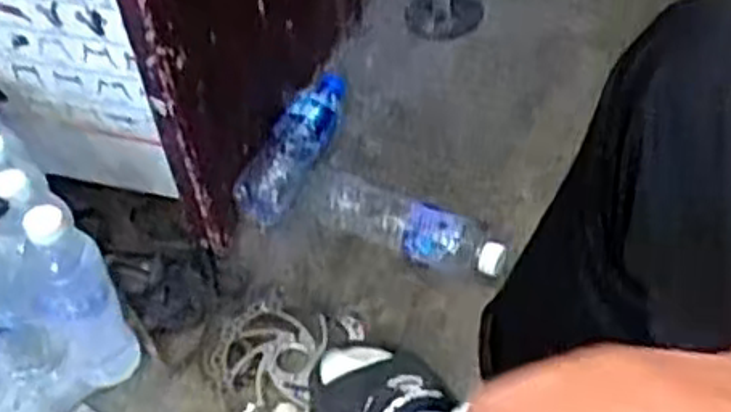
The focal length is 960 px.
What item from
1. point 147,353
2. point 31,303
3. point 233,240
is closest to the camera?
point 31,303

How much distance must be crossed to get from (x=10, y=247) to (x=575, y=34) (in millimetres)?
739

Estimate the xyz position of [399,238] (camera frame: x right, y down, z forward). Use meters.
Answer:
(0.036, 0.035, 1.014)

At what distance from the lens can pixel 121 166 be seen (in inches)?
43.14

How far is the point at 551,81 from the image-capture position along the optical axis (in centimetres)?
124.1

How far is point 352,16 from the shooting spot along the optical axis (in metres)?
1.262

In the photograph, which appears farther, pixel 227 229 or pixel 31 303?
pixel 227 229

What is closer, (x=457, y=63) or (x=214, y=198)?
(x=214, y=198)

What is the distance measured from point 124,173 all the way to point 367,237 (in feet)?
0.951

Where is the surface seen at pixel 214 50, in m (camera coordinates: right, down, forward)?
(-0.156, -0.160, 1.007)

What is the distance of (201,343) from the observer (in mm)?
974

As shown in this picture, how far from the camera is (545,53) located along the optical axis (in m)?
1.243

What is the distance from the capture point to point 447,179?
3.721ft

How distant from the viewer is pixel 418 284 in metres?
1.005

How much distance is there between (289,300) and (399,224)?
5.46 inches

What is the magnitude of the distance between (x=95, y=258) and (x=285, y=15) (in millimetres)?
422

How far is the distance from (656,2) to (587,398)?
1.027 m

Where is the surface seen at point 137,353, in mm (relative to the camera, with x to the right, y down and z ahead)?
(-224, 145, 955)

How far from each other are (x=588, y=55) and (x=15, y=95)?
2.277 feet

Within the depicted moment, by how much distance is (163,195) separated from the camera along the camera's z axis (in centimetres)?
111.5

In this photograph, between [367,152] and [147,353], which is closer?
[147,353]

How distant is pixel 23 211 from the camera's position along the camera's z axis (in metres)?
0.849

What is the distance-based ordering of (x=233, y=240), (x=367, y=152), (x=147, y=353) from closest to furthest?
(x=147, y=353) → (x=233, y=240) → (x=367, y=152)
